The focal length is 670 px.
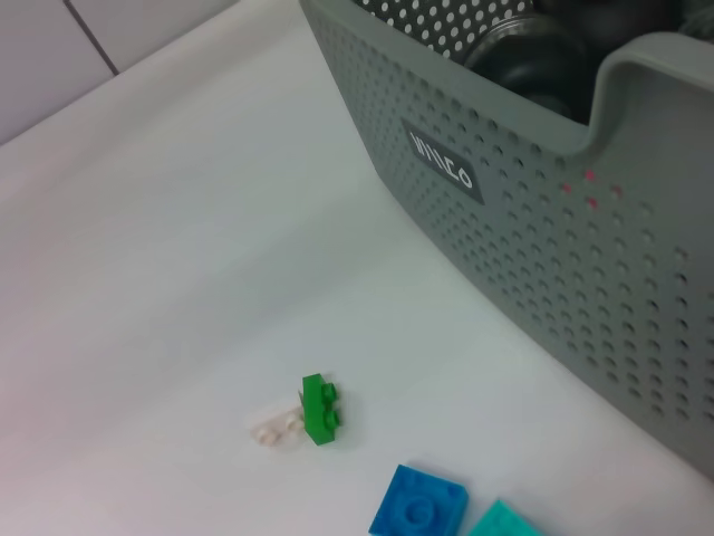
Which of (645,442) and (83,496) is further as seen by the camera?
(83,496)

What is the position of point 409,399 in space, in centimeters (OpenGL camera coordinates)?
(2.2, -6.1, -32.6)

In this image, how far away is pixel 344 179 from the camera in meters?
0.458

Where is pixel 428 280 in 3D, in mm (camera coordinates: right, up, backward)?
(36, -5, -371)

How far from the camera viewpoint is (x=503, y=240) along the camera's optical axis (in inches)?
10.57

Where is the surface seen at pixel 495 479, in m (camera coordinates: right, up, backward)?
(0.055, -0.087, -0.285)

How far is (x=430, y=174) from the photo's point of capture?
11.87 inches

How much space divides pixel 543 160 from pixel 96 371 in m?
0.327

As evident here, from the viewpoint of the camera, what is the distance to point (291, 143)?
510mm

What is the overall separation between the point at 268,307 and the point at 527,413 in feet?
0.560

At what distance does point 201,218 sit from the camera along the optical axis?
48.8 centimetres

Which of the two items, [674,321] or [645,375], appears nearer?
[674,321]

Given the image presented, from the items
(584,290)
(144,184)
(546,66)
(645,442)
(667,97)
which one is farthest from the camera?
(144,184)

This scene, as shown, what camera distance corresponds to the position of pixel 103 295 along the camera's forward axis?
471 millimetres

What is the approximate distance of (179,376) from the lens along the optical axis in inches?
15.47

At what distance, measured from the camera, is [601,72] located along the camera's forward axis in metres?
0.144

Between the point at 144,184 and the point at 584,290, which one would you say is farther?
the point at 144,184

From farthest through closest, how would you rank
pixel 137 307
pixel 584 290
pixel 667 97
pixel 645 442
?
1. pixel 137 307
2. pixel 645 442
3. pixel 584 290
4. pixel 667 97

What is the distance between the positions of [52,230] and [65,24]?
0.238 metres

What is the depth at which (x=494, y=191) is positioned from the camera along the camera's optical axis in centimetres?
24.2

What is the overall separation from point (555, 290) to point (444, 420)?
9.2 cm

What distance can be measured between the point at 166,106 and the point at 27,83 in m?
0.166

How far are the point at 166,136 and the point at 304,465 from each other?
365 mm
